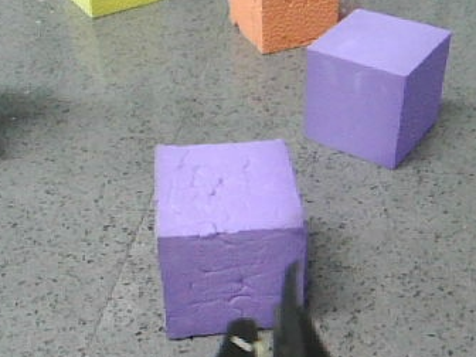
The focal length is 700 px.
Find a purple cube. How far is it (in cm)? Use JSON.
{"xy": [377, 67], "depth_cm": 36.0}
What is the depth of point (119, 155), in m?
0.404
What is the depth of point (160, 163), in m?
0.298
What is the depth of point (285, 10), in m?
0.483
